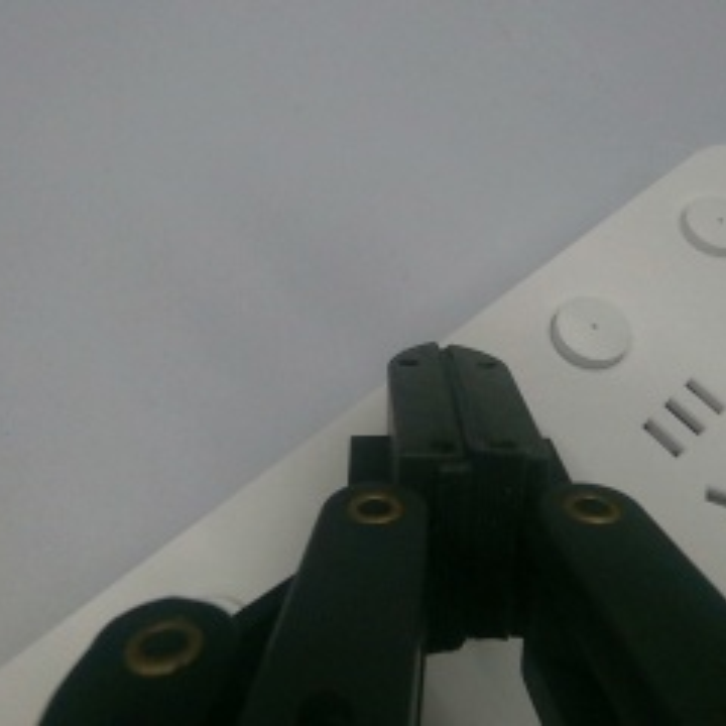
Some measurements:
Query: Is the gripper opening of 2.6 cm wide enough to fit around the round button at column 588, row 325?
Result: Yes.
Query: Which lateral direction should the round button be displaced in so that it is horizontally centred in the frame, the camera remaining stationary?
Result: left
